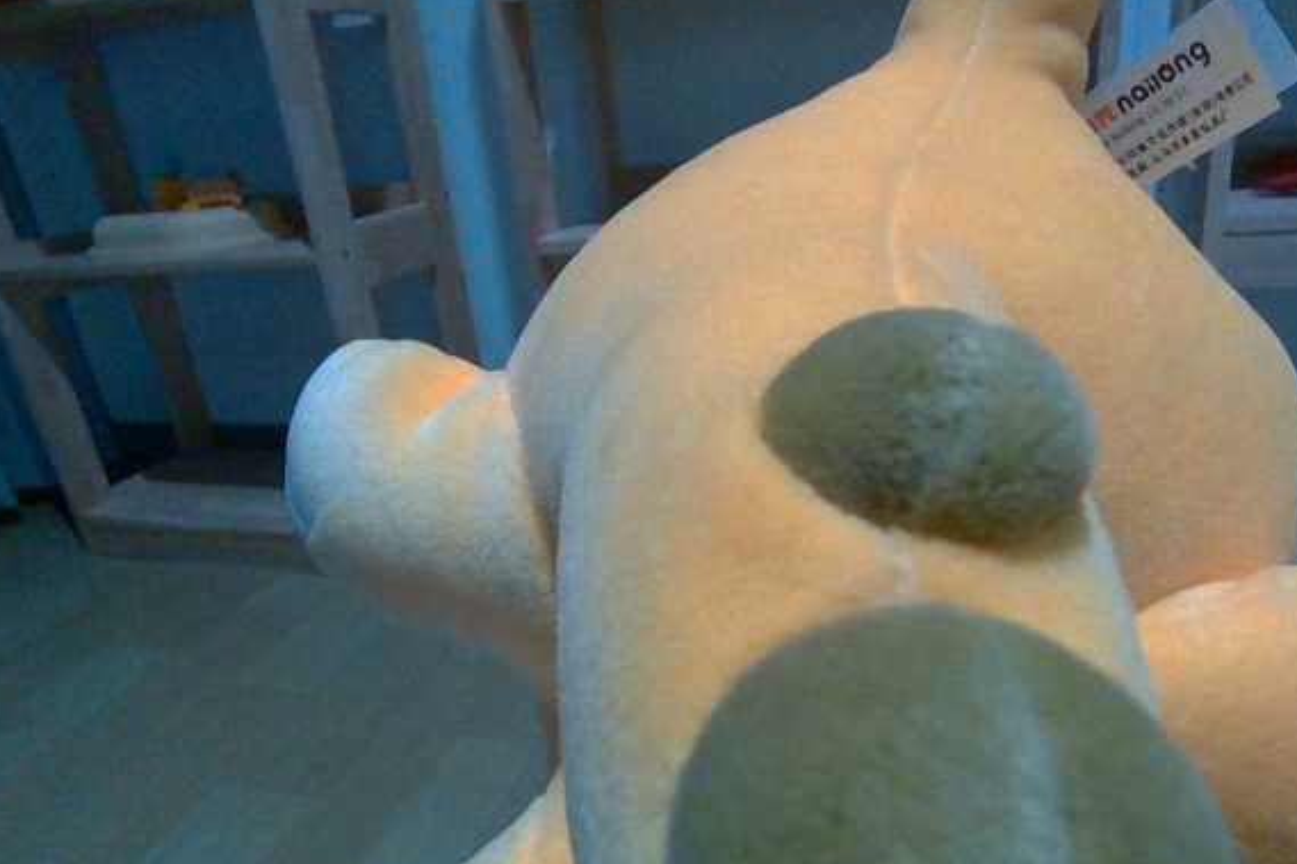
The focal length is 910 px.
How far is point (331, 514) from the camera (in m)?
0.13
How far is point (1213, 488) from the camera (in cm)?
10.7
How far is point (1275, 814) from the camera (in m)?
0.09
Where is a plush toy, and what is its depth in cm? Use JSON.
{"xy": [894, 470], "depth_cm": 6.1}
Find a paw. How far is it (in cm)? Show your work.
Location: (926, 422)
Edge pixels: (774, 381), (1093, 460)
Apparent size = sqrt((1093 - 774)^2 + (460 - 381)^2) = 329 px
Real size: about 2.3 cm
Depth = focal length * real size / apparent size = 910 * 2.3 / 329 = 6.4 cm
